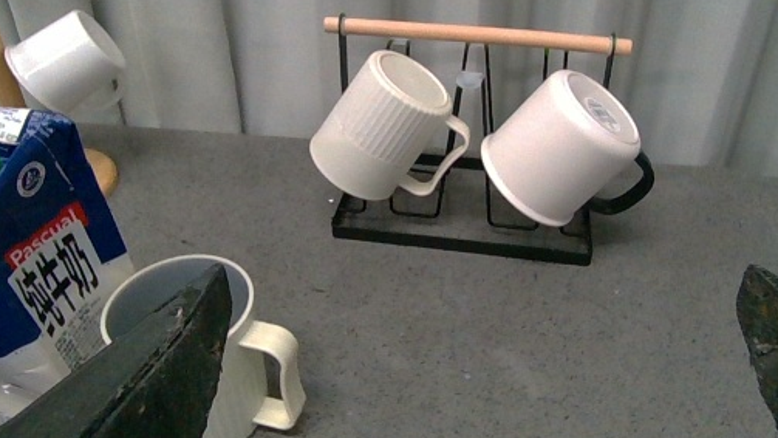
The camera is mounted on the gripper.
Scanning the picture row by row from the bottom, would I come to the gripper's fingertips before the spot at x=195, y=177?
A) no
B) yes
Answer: B
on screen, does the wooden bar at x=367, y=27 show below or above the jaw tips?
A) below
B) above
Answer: B
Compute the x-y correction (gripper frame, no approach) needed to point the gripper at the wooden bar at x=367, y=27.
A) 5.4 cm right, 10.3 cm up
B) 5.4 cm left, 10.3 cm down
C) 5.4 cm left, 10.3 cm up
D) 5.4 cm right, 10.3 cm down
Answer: B
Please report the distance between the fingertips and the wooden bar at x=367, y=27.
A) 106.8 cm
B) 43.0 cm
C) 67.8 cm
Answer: B
